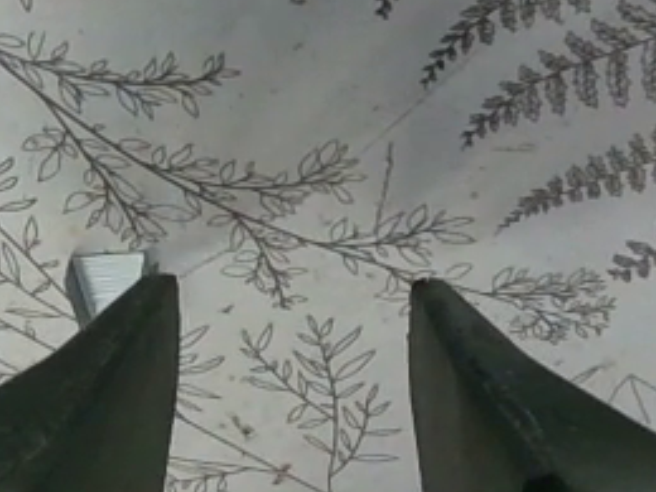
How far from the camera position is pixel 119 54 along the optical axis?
0.440 ft

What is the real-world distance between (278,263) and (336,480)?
0.200ft

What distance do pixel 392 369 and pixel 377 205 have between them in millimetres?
39

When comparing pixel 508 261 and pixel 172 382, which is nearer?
pixel 172 382

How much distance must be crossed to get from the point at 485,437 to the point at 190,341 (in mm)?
94

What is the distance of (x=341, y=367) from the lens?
17.9 cm

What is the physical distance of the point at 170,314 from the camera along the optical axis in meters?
0.14

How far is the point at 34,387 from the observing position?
0.322ft

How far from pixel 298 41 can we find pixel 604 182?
0.05 m

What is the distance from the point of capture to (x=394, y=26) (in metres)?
0.13

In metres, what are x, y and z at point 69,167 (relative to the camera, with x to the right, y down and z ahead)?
(-0.039, -0.012, 0.148)

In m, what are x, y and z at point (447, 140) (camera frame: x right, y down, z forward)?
(0.018, -0.016, 0.146)

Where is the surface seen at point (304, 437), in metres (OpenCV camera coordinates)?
(-0.005, 0.037, 0.193)

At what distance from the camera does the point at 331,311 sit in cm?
17.0

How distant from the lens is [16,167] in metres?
0.15

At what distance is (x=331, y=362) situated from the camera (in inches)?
7.03

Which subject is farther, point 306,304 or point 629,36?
point 306,304

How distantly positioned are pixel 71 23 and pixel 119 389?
0.181 ft

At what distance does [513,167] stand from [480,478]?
70mm

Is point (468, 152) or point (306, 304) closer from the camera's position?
point (468, 152)

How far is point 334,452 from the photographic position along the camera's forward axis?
0.644ft
